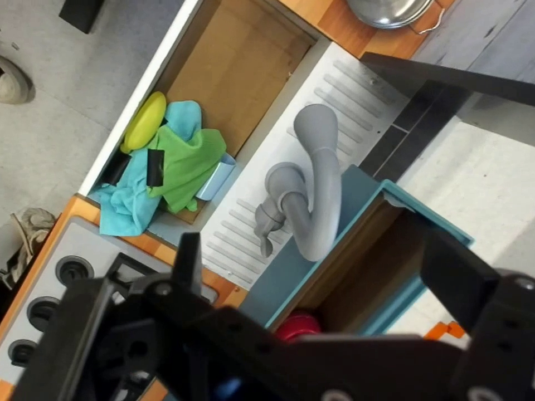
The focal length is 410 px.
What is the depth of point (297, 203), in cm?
42.5
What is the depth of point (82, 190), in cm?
53.7
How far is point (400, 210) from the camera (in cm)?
41.5
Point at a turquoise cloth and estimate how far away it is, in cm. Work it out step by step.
Location: (184, 113)
Edge pixels: (167, 121), (201, 121)
Apparent size = 201 - 167 = 34 px
Physical size ≈ 4.7 cm
Distance from the camera = focal length × physical size / apparent size = 410 × 4.7 / 34 = 56.7 cm
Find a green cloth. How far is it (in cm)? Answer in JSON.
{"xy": [191, 159], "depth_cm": 49.8}
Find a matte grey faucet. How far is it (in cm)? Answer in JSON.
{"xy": [285, 205], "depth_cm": 43.8}
